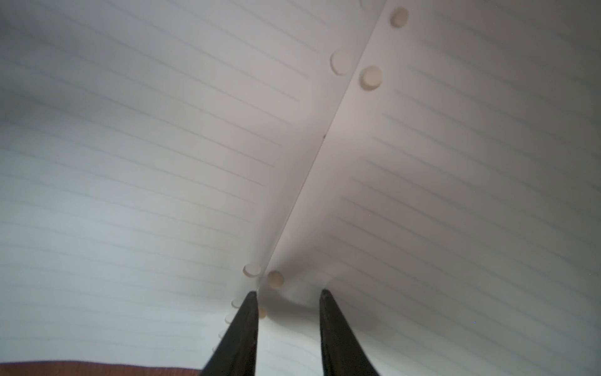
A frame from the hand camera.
depth from camera for the notebook at (130,162)
A rough figure will do.
9 centimetres.
Depth to the surface at (119,179), please. A rough figure will do.
9 centimetres.
Estimate how far from the lens the surface at (109,91) is. A rough figure will do.
8 centimetres.
Depth of the surface at (116,305) from the viewer? A rough figure will do.
10 centimetres.
I need to know: is the surface at (474,166) over 20 centimetres from the camera? Return a boolean.
False
distance from camera to the surface at (204,82)? A rough figure will do.
8 centimetres.
Not the pixel distance, the real one: how far is the notebook at (130,162) from the surface at (320,143)? A rough figure will do.
8 centimetres.
what's the real distance the surface at (109,91) to the surface at (204,82)
A rough figure will do.
4 centimetres.
